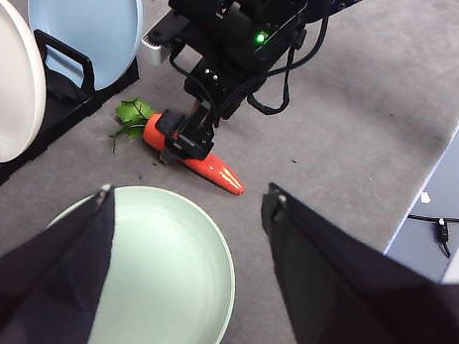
Vertical misalignment, gripper frame, to the green plate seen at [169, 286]: how much and which way? (in centimetres) -> Down 23.4 cm
What forward advance puts the fingertips level with the green plate? (in centimetres) -> 22.5 cm
Does the green plate appear on the left or right relative to the tool tip? -> Left
